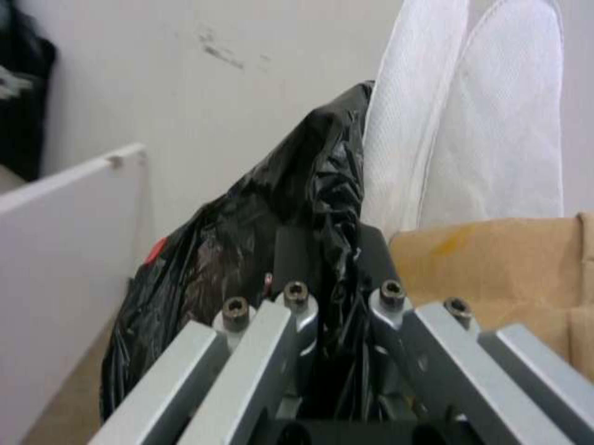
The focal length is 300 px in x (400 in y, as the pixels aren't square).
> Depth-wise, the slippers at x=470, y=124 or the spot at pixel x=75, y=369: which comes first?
the slippers at x=470, y=124
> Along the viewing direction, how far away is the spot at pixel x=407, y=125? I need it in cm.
about 14.4cm
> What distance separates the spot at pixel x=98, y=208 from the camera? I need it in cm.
about 65.1cm
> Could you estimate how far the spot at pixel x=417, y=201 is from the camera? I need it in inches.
about 6.6in
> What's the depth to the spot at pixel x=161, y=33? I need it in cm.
about 78.4cm
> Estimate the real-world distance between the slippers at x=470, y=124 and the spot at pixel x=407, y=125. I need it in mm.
about 50mm
